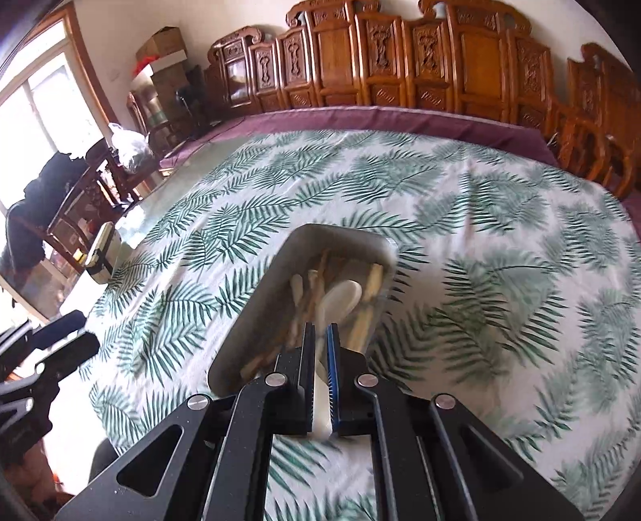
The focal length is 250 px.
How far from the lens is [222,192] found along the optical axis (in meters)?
0.50

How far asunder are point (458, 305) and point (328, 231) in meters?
0.17

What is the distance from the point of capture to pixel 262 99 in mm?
1266

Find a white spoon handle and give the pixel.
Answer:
(321,405)

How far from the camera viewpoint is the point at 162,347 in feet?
0.91

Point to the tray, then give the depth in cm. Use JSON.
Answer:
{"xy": [256, 317], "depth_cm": 24.4}

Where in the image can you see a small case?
[101, 250]

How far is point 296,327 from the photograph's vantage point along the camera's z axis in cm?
25.3

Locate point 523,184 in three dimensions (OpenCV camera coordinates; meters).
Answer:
(0.376, -0.145, 0.330)

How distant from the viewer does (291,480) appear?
0.515 feet

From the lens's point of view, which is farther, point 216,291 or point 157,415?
point 216,291

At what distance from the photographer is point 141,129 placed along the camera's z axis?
4.136ft

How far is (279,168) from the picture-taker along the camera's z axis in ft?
1.65

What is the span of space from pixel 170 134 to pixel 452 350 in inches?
71.39

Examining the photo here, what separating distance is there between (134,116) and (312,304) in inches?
81.03

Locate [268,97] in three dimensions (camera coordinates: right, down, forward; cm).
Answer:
(-30.6, -97.8, 123.9)

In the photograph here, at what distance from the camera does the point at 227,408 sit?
0.07 meters

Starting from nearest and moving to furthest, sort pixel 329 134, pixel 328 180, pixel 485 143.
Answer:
1. pixel 328 180
2. pixel 329 134
3. pixel 485 143

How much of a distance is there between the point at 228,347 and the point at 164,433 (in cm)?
17.3

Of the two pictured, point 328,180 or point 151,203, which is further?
point 151,203
